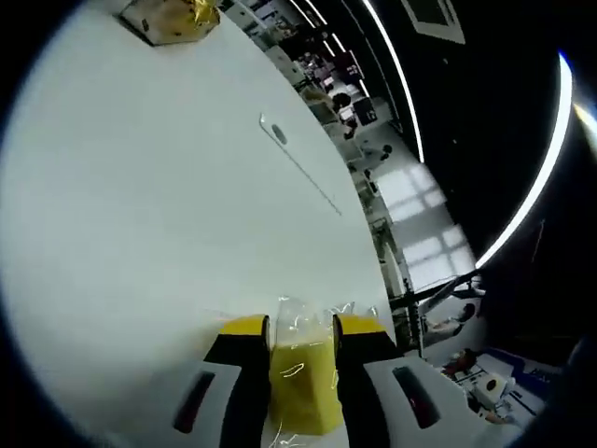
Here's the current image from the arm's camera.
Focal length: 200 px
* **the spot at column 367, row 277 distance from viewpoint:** 49.6 centimetres
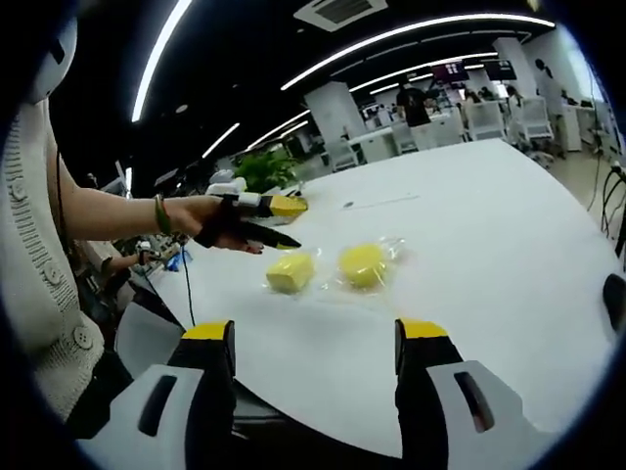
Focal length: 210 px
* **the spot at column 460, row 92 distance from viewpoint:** 203.8 centimetres
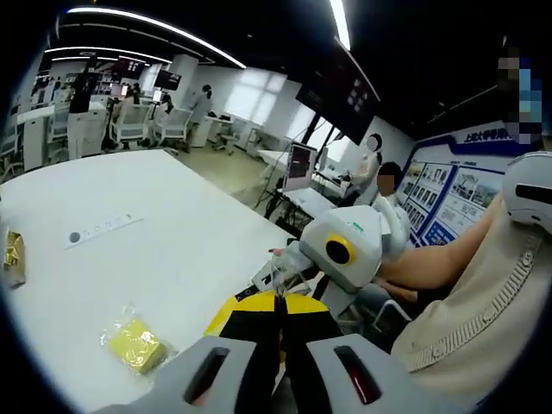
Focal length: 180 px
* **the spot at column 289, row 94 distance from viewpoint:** 427.5 centimetres
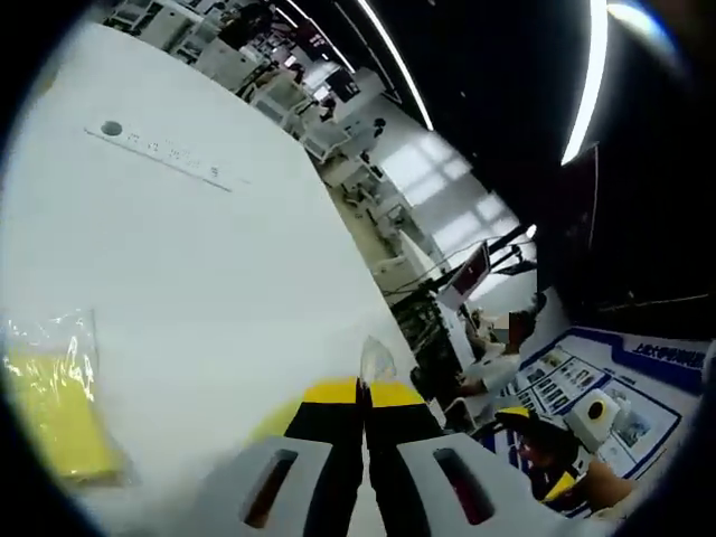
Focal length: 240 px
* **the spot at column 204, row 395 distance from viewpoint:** 14.7 centimetres
